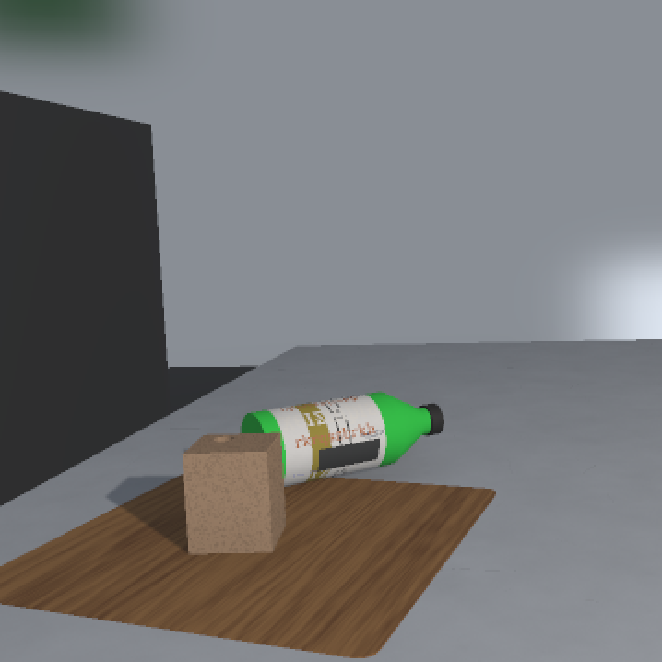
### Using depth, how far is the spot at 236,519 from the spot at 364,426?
18.4 cm

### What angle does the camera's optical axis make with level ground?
7 degrees

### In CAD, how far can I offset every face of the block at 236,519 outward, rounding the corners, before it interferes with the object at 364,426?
5.8 cm

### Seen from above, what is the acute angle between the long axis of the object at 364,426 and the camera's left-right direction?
27 degrees

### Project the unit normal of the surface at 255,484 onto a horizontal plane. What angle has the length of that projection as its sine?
90 degrees

